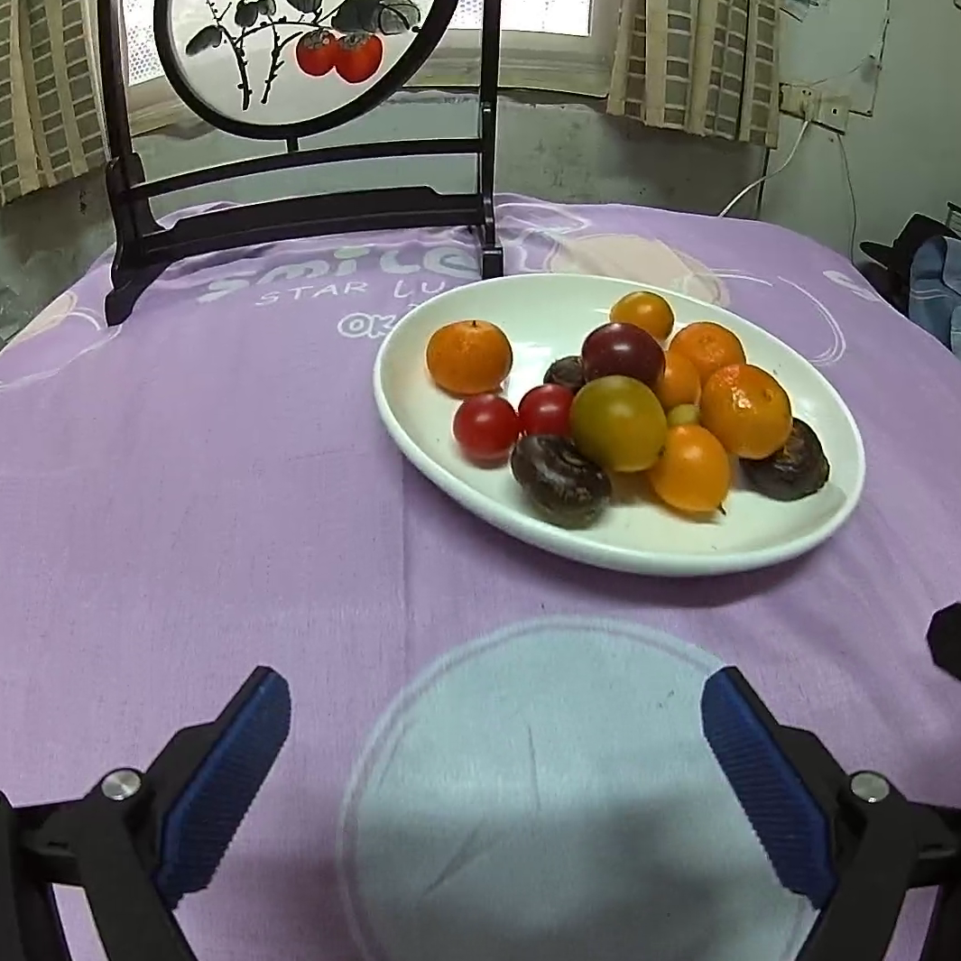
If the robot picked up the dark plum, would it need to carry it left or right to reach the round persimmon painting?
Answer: Left.
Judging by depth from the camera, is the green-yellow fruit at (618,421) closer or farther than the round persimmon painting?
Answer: Closer.
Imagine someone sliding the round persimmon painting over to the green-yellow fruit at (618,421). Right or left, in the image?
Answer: Right.
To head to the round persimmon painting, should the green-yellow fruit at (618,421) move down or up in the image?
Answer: Up.
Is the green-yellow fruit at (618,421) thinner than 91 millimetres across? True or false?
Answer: True.
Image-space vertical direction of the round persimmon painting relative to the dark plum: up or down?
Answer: Up.
